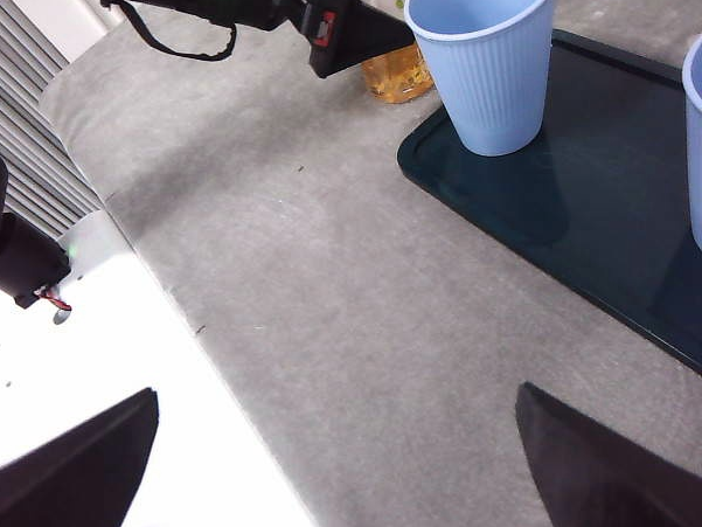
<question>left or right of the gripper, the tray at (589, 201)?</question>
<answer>Pretty sure it's right.</answer>
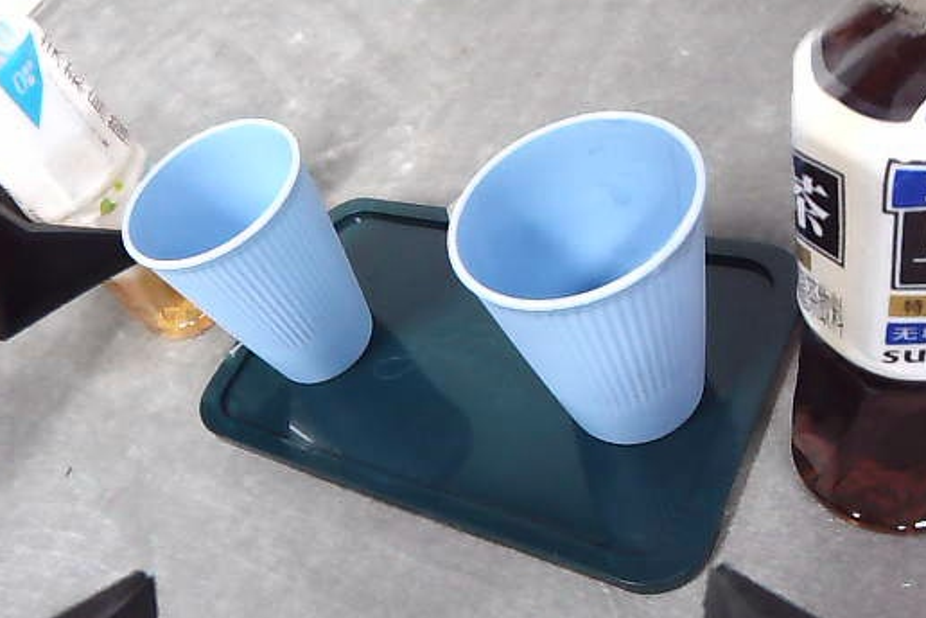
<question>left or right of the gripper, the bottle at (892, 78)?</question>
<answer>Pretty sure it's right.</answer>
